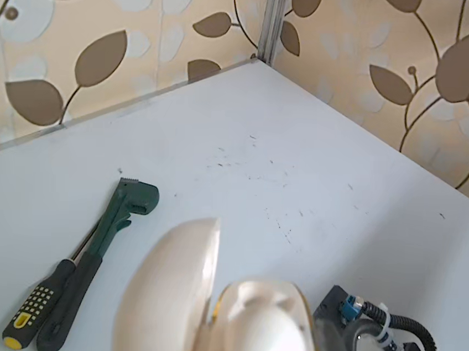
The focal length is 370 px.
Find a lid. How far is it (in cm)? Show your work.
Position in the image: (147, 306)
Edges: (118, 307), (200, 327)
Apparent span = sqrt((200 - 118)^2 + (327 - 307)^2) = 84 px
True span ≈ 1.6 cm
Distance = focal length * true span / apparent span = 370 * 1.6 / 84 = 7.0 cm
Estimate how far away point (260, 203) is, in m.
0.575
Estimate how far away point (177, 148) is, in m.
0.634
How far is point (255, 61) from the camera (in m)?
0.916
